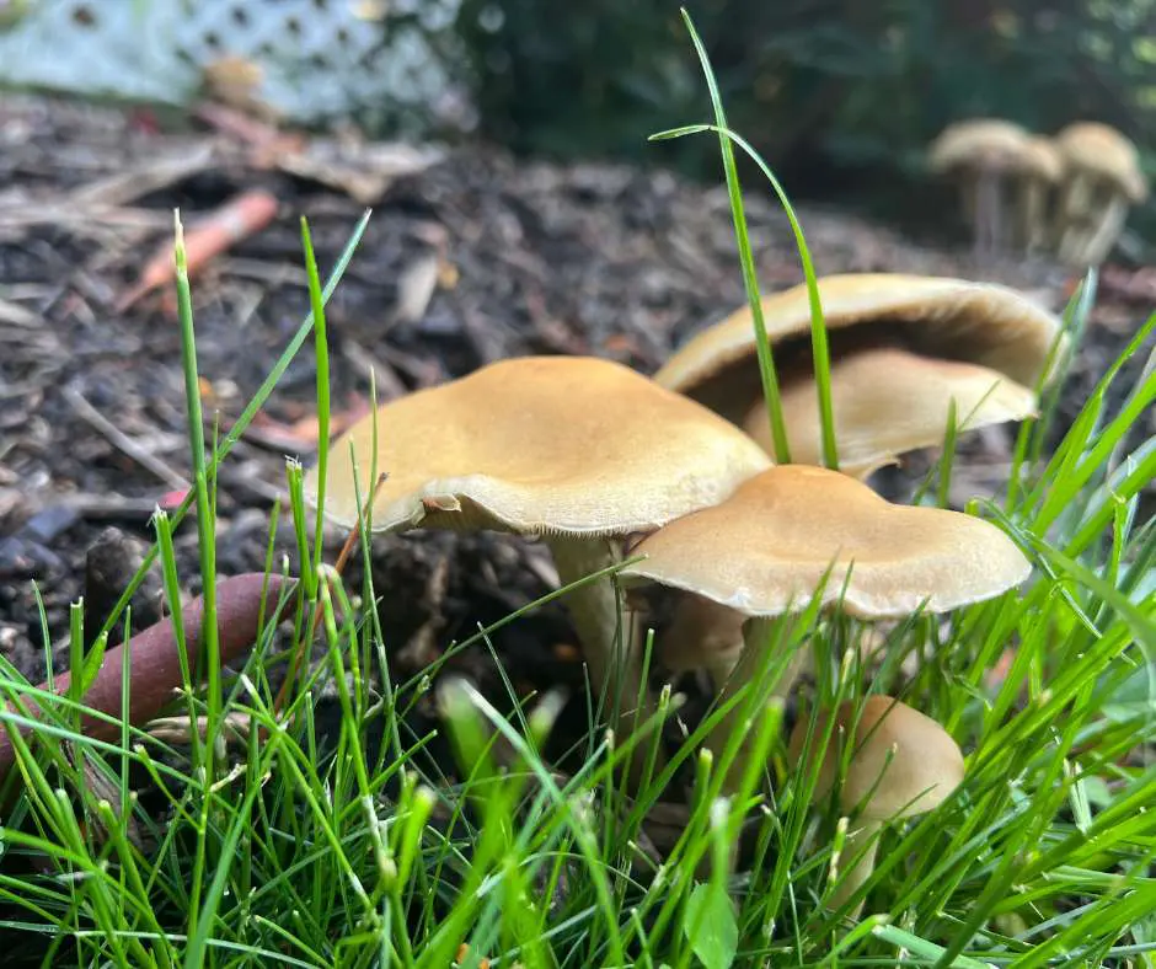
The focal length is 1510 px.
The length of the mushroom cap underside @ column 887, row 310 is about 6.2 centimetres.
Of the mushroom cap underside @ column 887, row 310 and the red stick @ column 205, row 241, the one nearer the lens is the mushroom cap underside.
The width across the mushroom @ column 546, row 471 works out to 5.9 centimetres.
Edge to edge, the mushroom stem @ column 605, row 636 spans 0.7 centimetres.
